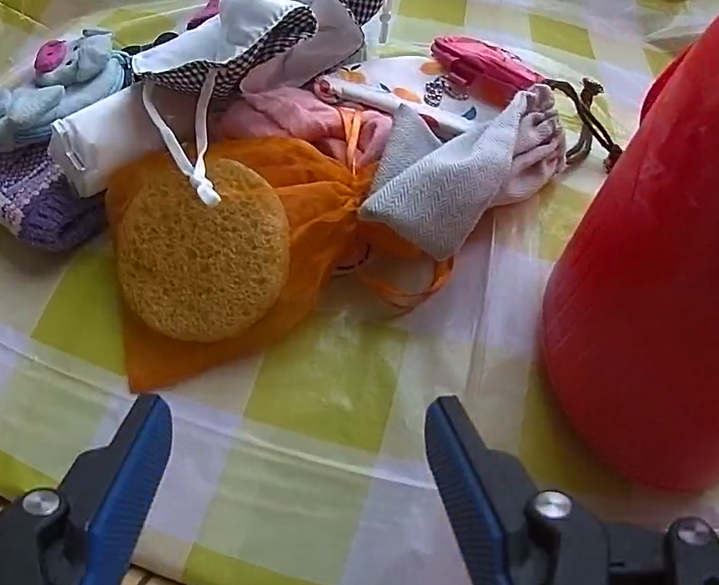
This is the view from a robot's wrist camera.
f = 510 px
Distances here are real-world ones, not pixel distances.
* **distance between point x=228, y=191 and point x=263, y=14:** 80 millimetres
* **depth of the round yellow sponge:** 205 millimetres
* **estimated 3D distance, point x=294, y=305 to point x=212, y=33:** 134 millimetres
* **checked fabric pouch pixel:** x=292, y=24
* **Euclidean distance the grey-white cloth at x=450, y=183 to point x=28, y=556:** 182 millimetres
